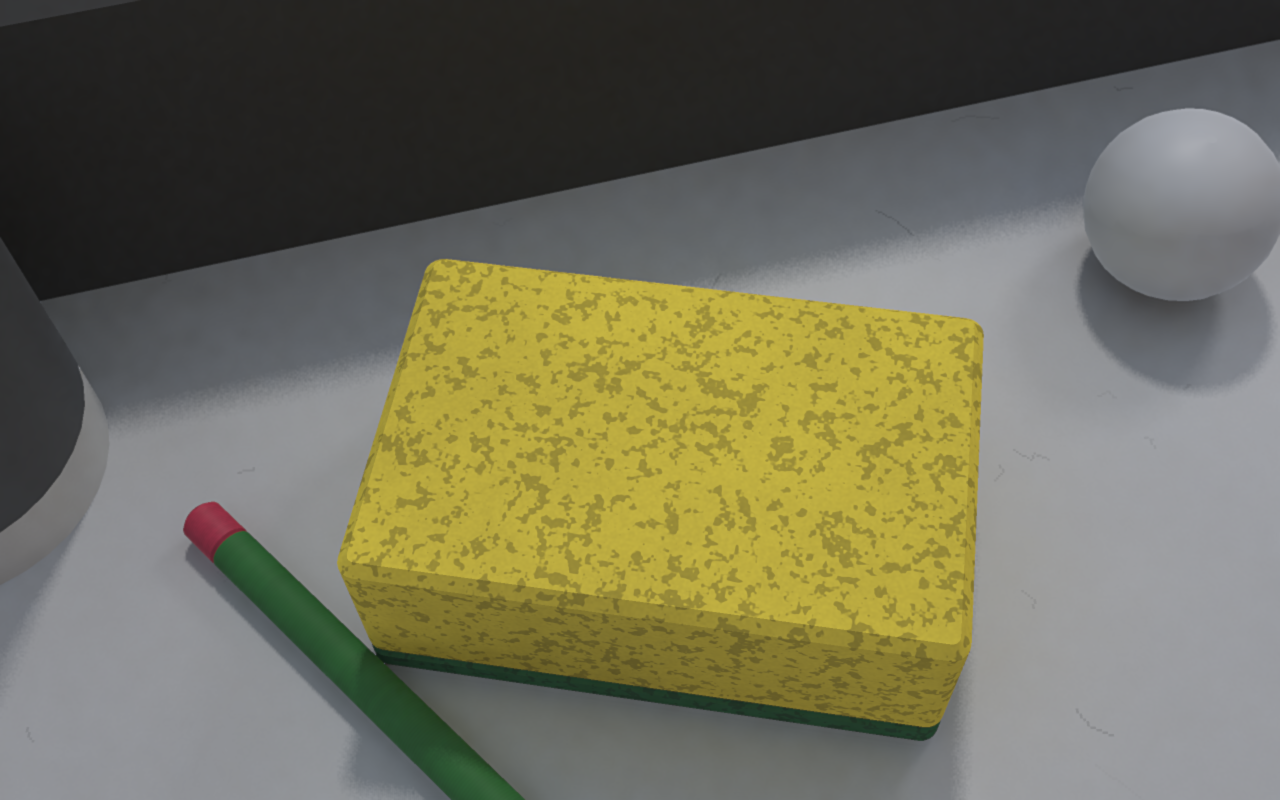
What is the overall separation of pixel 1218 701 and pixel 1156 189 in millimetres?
99

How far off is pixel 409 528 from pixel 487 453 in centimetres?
1.9

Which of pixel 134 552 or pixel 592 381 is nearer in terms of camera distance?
pixel 592 381

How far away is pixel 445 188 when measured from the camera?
325 mm

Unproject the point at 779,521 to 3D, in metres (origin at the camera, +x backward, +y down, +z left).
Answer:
(-0.243, 0.020, -0.023)

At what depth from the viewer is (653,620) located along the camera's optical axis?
9.29 inches

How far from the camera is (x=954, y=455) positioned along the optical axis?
0.249m

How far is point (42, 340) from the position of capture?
269 millimetres

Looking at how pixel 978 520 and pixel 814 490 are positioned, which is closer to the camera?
pixel 814 490

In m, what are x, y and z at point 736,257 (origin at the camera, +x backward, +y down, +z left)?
(-0.324, -0.032, -0.022)

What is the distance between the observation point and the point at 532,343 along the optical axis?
0.264 meters

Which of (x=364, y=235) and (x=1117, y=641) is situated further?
(x=364, y=235)

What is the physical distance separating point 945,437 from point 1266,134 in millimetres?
147

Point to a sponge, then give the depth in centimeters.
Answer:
(676, 497), 24.6 centimeters

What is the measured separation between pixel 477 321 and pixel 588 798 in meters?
0.088

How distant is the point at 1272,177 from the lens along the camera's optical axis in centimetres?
28.8

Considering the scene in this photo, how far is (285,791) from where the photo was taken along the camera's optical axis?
10.23 inches

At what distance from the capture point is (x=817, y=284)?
31.9cm
